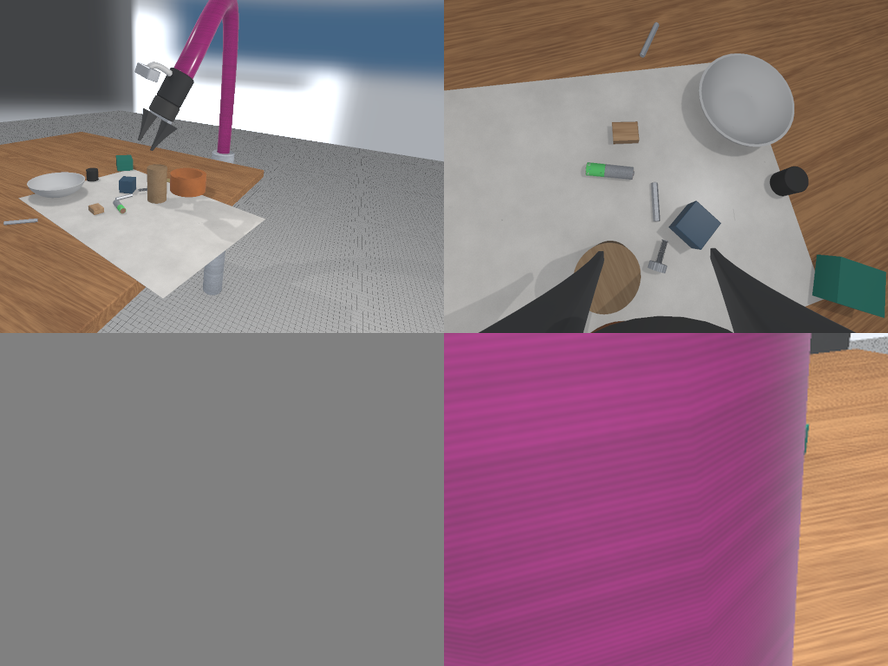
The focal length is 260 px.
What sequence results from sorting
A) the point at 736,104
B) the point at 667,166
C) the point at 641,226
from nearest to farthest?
the point at 641,226, the point at 667,166, the point at 736,104

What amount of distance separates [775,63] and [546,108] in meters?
0.319

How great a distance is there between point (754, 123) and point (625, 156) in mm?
174

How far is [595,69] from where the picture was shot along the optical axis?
0.321 m

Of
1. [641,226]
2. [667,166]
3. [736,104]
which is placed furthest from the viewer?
[736,104]

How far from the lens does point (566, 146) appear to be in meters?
0.289

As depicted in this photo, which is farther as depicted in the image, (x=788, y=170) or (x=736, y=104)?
(x=736, y=104)

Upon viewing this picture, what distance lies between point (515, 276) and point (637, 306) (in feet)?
0.397

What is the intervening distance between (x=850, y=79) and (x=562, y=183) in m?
0.439

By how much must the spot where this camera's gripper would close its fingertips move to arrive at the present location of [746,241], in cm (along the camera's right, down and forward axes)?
(9.9, 3.7, 15.3)

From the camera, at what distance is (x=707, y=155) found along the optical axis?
32.1 centimetres

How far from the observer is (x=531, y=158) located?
0.279 m

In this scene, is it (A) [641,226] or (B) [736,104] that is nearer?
(A) [641,226]

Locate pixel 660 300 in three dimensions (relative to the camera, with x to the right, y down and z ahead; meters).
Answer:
(-0.005, 0.138, 0.269)

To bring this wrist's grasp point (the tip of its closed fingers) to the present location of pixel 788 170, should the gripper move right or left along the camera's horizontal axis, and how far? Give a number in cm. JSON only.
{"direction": "right", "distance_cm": 14.6}

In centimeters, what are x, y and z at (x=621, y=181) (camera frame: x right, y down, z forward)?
(-5.0, 1.7, 29.2)

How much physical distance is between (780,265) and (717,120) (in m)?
0.187

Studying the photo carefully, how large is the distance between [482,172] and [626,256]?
0.610ft

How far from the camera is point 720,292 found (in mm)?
282

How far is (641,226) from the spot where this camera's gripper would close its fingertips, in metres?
0.137

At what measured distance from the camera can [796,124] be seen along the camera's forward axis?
35.9 centimetres

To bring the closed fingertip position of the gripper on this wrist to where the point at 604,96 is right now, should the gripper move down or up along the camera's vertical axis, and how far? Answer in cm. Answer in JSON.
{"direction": "up", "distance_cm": 13.4}

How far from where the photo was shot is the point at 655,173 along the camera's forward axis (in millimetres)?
301

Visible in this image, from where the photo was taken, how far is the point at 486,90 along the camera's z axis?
0.288m

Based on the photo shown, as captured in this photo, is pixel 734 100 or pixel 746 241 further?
pixel 734 100

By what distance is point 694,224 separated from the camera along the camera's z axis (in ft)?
0.855

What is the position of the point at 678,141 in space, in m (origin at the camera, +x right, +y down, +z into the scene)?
(0.016, -0.031, 0.318)
